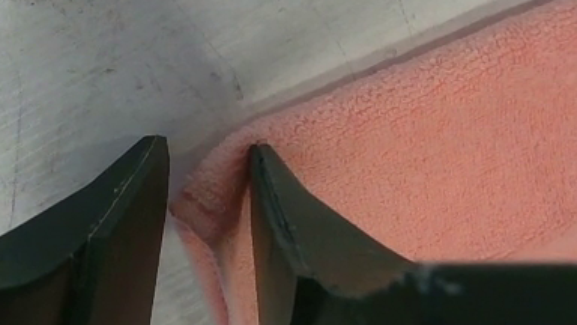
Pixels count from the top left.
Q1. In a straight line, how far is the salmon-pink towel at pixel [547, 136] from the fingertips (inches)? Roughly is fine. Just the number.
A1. 4

